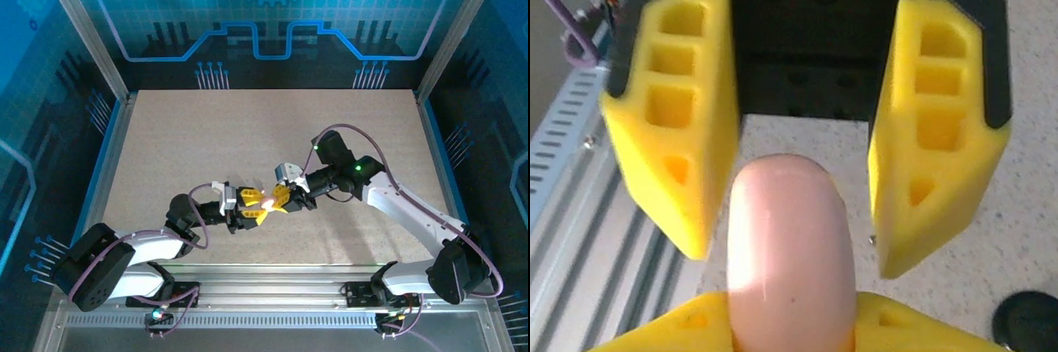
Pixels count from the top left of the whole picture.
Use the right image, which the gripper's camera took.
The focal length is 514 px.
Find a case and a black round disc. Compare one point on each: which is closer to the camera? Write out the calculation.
Case: pixel (788, 260), depth ≈ 7.4 cm
Black round disc: pixel (1036, 331), depth ≈ 28.4 cm
Comparison: 7.4 < 28.4
Answer: case
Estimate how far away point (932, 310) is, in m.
0.314
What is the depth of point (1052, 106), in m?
0.404
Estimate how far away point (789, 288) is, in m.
0.073
